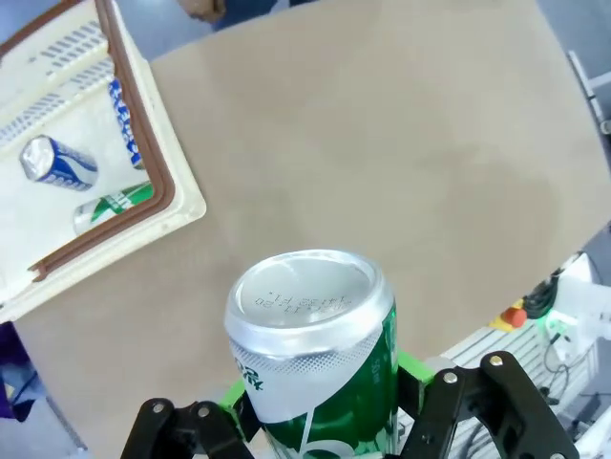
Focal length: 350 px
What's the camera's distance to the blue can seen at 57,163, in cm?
30.4
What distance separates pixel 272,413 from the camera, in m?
0.095
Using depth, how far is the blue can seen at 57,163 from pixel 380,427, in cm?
38.8
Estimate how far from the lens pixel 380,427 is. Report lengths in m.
0.099
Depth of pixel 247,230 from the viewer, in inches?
18.1
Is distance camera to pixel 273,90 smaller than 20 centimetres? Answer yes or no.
no
